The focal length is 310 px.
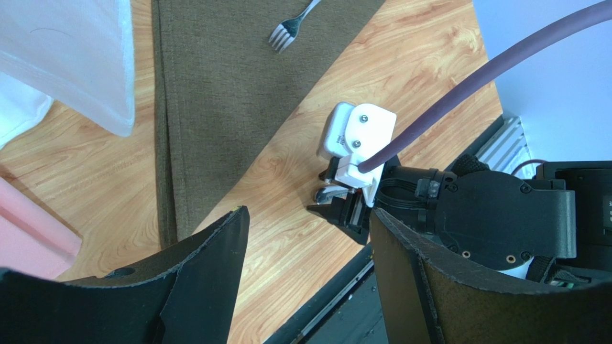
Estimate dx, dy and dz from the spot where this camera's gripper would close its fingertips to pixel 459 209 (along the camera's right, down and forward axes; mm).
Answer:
(91, 2, 39)

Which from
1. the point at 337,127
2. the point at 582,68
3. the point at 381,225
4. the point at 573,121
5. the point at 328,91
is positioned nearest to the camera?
the point at 381,225

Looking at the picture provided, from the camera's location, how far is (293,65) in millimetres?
365

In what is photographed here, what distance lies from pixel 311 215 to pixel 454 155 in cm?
33.2

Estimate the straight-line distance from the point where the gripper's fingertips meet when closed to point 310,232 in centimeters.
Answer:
23.3

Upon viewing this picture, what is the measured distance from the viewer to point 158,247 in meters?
0.280

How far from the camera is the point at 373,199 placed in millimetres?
256

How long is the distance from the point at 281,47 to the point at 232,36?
5.8cm

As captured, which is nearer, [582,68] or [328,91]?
[328,91]

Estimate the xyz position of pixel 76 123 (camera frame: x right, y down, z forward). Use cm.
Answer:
(-18.9, -4.1, 24.9)

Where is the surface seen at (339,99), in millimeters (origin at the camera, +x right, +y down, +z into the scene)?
(39, -100, 411)

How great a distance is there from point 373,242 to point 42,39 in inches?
6.03

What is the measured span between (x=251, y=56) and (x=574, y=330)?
0.348 meters

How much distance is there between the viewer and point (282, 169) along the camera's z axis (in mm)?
358

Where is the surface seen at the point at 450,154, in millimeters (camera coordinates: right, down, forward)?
(252, -37, 556)

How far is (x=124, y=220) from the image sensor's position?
10.47 inches

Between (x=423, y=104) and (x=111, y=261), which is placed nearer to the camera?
(x=111, y=261)

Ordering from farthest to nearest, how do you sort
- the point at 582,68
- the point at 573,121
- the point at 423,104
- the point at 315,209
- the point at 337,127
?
1. the point at 573,121
2. the point at 582,68
3. the point at 423,104
4. the point at 315,209
5. the point at 337,127

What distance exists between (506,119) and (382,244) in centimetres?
73.7

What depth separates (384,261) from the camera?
0.118 m

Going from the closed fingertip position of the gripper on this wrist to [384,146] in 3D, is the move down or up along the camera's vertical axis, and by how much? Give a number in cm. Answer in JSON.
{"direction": "up", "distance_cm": 3.8}

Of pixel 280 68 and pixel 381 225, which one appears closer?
pixel 381 225

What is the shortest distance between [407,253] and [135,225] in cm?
25.7

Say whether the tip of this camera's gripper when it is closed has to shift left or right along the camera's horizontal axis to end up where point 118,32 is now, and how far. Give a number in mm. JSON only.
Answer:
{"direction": "left", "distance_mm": 60}

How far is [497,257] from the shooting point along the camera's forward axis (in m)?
0.172

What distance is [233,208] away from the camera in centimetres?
32.3

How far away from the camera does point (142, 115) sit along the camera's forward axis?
27.7 centimetres
